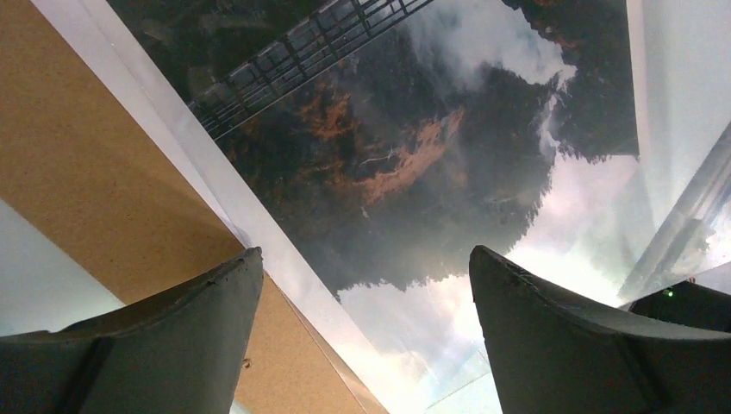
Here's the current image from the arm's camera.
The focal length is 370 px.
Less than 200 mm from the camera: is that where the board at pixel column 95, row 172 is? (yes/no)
yes
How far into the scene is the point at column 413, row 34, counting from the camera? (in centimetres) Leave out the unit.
16.7
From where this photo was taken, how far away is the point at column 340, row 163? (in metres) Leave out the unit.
0.163
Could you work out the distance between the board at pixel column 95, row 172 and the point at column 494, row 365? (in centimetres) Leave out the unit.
14.3
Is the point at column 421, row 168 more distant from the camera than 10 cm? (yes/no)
yes
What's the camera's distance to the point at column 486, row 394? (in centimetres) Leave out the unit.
27.7
